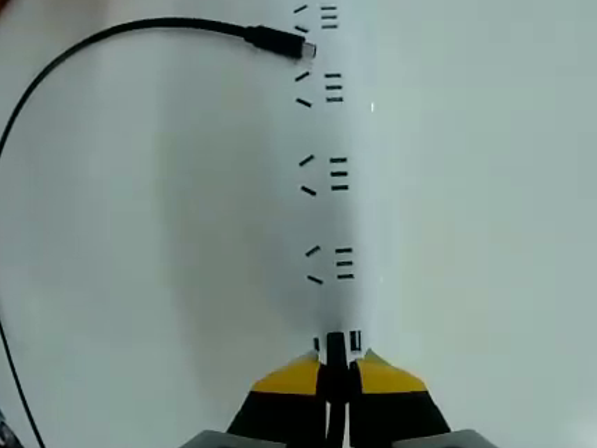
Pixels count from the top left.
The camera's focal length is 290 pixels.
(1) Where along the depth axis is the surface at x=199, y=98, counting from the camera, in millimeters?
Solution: 133 mm
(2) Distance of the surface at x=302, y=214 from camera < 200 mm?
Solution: Yes
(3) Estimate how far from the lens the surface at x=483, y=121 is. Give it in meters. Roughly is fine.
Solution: 0.12 m
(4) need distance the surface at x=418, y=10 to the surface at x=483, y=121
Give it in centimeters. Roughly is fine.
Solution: 7 cm
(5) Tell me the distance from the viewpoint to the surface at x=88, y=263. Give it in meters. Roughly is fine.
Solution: 0.15 m
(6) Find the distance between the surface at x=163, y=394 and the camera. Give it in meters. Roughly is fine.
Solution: 0.15 m
